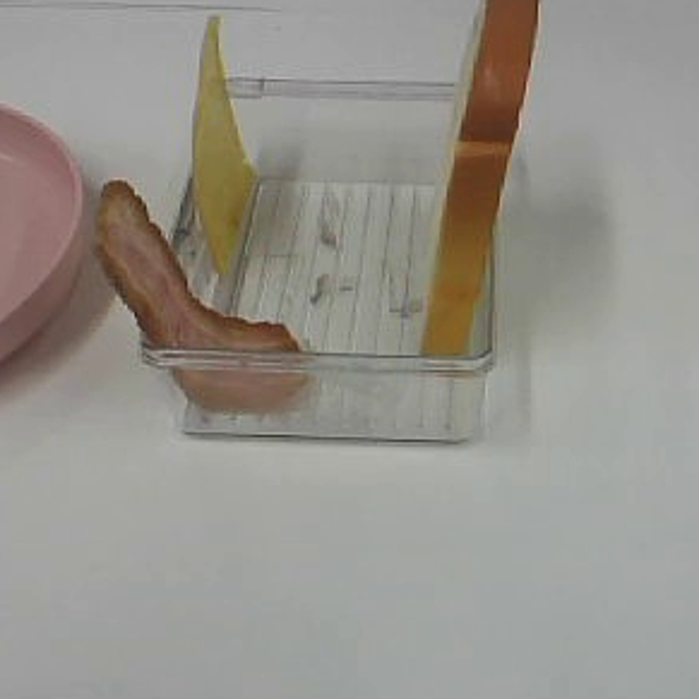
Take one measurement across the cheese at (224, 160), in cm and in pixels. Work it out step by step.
Actual span ≈ 9.0 cm
Edges: (224, 70), (224, 272)
Span in the image = 272 - 70 = 202 px
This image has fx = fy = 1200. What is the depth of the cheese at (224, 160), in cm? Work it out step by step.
Depth = focal length · actual span / span in the image = 1200 · 9.0 / 202 = 53.5 cm
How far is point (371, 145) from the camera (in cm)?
57.6
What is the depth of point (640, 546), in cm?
44.2
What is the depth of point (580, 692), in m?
0.402
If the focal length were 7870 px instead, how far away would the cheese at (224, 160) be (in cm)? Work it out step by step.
Depth = focal length · actual span / span in the image = 7870 · 9.0 / 202 = 350.6 cm
